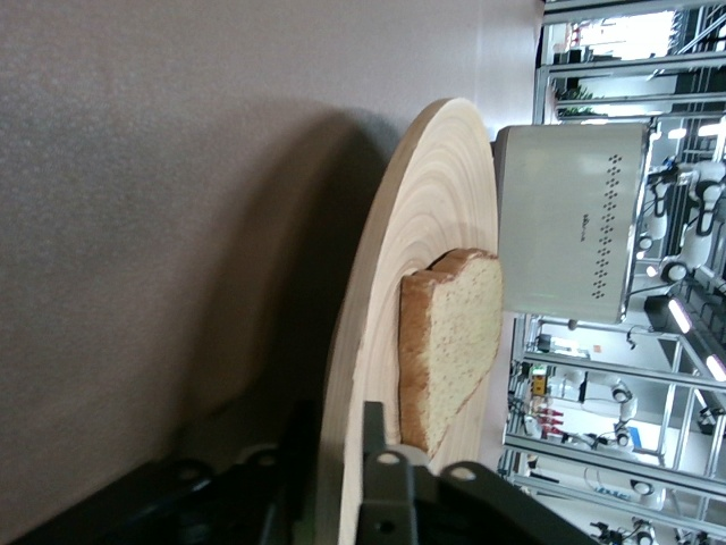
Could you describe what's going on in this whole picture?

The view is turned on its side and shows a slice of bread on a round wooden board, with a pale toaster-like appliance next to it on a plain tabletop. Black gripper parts reach in from the bottom edge. In the background there are metal frames, bright lights and several white robot arms.

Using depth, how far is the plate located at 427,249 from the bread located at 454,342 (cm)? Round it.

6 centimeters.

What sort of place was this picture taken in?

A robotics lab or workshop

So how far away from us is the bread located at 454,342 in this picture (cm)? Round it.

28 centimeters.

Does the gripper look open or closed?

Open

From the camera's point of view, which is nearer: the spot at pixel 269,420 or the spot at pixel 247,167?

The spot at pixel 247,167.

